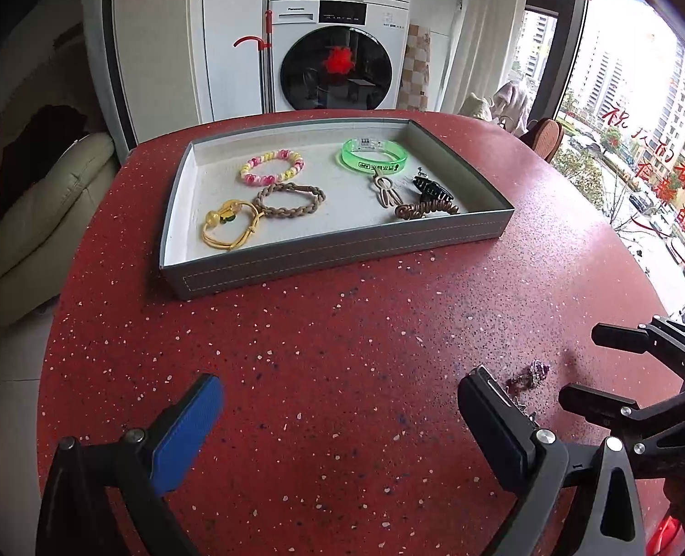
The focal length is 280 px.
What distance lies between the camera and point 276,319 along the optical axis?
17.7 cm

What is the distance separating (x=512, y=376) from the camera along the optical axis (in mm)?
159

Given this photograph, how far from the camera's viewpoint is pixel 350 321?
0.591 feet

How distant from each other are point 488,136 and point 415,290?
0.449m

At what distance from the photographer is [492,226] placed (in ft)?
0.746

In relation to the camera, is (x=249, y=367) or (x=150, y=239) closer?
(x=249, y=367)

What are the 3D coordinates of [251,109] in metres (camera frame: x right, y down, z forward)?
(-0.409, -0.773, 1.072)

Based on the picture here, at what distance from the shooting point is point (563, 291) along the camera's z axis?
8.38 inches

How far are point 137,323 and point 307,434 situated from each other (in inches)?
5.76

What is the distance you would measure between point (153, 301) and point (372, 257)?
17.2cm

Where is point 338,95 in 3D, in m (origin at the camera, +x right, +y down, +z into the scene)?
(-0.016, -0.837, 1.092)

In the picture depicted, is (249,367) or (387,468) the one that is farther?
(249,367)

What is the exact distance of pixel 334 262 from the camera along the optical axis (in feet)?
0.660

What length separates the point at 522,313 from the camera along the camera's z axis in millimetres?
193

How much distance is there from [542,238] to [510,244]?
0.062 metres

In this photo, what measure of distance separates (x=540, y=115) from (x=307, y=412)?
136.8cm

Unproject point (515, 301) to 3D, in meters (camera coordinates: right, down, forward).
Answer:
(0.143, 0.017, 0.201)

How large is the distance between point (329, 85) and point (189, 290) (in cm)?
123.2

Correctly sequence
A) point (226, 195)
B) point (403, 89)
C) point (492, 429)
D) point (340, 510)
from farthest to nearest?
point (403, 89) → point (226, 195) → point (340, 510) → point (492, 429)

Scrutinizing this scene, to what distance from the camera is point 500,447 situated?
0.065m

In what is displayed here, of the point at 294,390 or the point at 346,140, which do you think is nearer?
the point at 294,390

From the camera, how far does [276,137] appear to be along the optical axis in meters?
0.309

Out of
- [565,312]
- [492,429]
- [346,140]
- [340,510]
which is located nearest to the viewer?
[492,429]
